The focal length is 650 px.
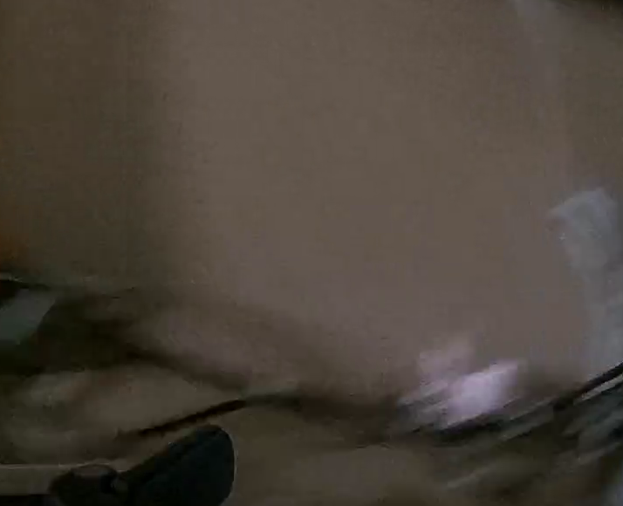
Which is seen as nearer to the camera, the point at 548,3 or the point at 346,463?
the point at 548,3

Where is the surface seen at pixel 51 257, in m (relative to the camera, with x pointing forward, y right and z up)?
(0.410, -0.174, -0.002)

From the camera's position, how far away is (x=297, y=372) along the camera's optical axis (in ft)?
1.266

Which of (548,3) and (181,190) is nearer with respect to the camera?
(548,3)

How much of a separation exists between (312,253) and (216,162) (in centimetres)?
7.7

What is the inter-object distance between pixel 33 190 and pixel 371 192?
21.9cm

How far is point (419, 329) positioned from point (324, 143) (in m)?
0.125

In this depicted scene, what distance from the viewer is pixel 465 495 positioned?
0.338 metres

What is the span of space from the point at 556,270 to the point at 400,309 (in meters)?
0.096

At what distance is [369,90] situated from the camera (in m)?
0.343

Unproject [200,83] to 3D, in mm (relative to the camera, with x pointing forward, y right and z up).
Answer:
(357, -65, 95)

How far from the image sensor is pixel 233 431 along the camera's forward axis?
1.184 feet

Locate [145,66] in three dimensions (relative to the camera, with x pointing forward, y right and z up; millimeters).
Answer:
(359, -99, 106)

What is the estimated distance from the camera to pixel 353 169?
0.360m

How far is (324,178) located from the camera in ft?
1.198

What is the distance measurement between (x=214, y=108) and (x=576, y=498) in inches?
12.10

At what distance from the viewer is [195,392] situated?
379mm

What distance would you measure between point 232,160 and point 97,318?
0.465ft

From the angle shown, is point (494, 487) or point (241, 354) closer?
point (494, 487)

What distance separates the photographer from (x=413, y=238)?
369 millimetres

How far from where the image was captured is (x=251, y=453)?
34.9cm
